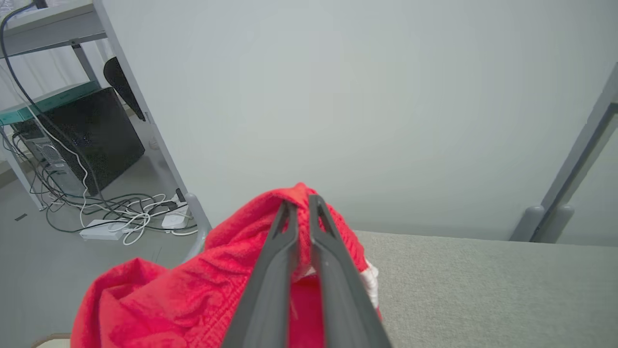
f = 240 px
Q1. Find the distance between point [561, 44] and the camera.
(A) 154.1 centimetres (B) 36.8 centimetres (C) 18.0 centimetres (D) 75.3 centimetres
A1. B

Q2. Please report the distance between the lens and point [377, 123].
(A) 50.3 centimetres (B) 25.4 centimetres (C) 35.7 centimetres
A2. A

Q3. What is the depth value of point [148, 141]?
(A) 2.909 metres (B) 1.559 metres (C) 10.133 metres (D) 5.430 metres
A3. B

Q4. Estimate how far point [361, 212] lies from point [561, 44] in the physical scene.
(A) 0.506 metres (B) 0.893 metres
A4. A

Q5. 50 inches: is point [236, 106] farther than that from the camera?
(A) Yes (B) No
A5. B

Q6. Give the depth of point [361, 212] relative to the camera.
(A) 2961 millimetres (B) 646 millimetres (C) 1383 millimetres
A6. B

